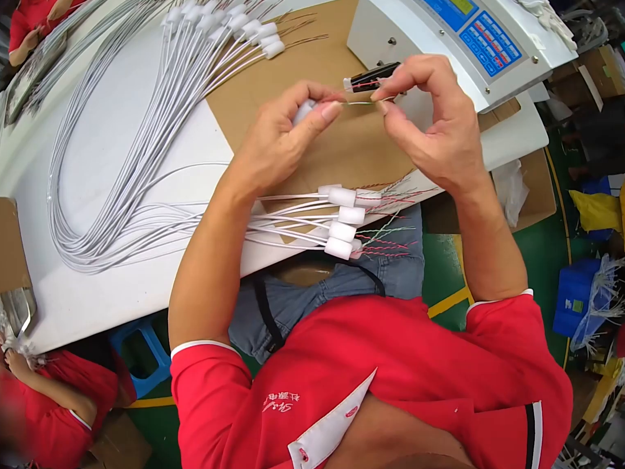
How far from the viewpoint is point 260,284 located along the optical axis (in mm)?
513

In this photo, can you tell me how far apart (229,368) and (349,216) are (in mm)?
245

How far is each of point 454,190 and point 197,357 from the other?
1.102 ft

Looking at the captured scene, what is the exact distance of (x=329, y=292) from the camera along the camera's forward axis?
1.646ft

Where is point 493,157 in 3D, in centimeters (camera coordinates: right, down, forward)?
(33.4, -14.2, 35.7)

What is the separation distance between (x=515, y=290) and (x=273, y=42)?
1.714 feet

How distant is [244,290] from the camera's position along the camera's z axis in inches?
19.70

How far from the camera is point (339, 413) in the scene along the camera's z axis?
18.2 centimetres

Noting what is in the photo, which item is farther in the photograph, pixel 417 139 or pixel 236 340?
pixel 236 340

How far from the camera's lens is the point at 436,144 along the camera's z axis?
0.176 metres

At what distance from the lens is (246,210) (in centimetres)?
26.0

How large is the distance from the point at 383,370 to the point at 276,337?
279mm

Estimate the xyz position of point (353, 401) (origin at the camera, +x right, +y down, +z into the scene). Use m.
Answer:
(0.039, 0.158, 0.197)

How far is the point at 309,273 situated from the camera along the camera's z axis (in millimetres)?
637

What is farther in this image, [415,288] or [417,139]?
[415,288]

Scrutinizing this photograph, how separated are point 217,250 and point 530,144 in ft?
2.048

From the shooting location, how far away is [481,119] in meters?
0.360

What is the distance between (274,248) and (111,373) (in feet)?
2.980

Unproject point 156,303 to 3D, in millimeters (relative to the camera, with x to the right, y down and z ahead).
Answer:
(-257, 113, 345)

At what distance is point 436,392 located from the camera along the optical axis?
175 mm
